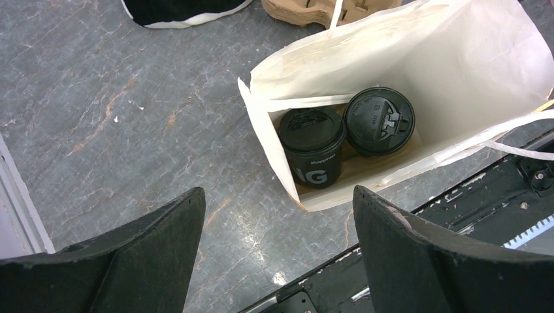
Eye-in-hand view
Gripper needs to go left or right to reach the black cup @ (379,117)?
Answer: right
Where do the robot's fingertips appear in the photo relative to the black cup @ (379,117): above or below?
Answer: below
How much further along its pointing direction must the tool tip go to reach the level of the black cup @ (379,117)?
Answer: about 7.2 in
